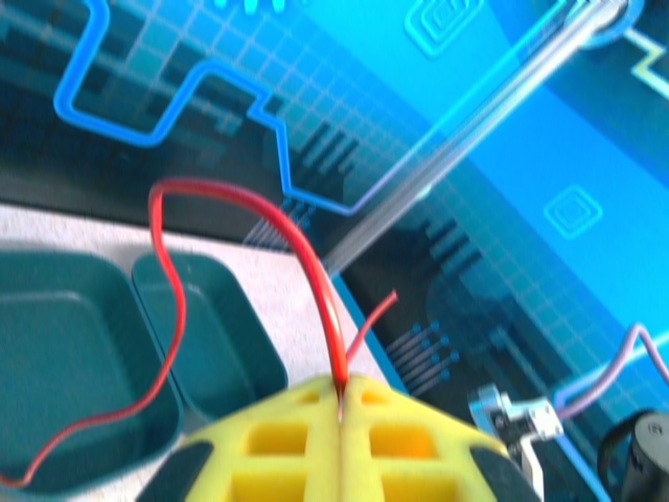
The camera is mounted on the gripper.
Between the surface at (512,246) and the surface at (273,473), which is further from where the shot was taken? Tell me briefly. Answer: the surface at (512,246)
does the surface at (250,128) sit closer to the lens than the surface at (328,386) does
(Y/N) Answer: N
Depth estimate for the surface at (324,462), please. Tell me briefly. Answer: Somewhere near 5.8 centimetres.
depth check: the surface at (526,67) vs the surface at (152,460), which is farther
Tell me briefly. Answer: The surface at (526,67), it's more distant.
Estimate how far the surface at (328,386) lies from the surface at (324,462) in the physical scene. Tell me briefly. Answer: Roughly 2.5 centimetres.
